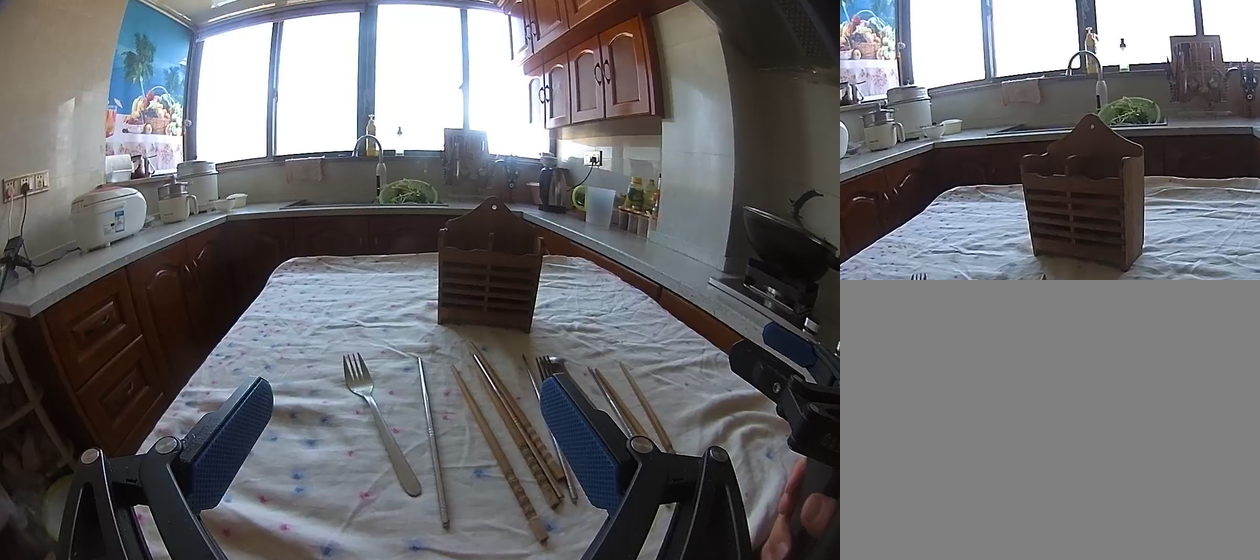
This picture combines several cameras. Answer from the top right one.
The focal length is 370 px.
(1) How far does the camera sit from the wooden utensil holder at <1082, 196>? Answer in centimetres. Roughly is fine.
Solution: 45 centimetres
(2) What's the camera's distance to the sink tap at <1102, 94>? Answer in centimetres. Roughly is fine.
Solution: 184 centimetres
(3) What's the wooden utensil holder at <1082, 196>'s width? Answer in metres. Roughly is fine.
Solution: 0.16 metres
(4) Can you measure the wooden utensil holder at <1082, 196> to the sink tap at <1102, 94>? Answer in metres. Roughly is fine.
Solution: 1.48 metres
